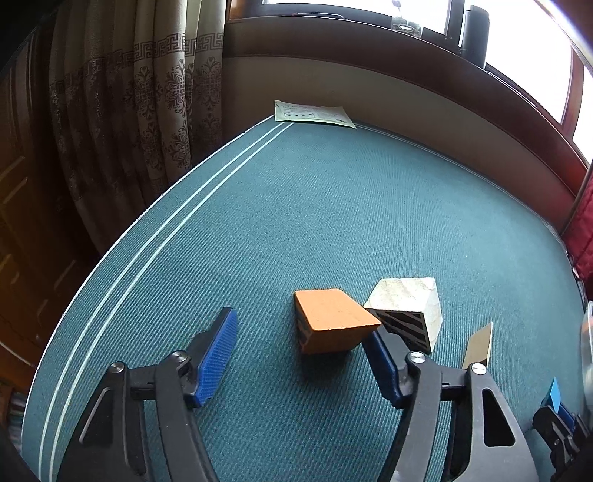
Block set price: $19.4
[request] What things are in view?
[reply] Blocks, gripper jaws, table, curtain, window
[request] Depth reading at the orange block seen at (x=332, y=321)?
[reply] 9.3 cm.
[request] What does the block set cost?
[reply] The block set costs $19.4.
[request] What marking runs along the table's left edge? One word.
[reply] Stripes
[request] Compute the depth of the point at (x=461, y=215) in camera coordinates.
[reply] 22.8 cm.
[request] Give me the range from the camera to the point at (x=460, y=175).
[reply] 31.5 cm.
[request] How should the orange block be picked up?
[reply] Grip opposite sides gently, then lift
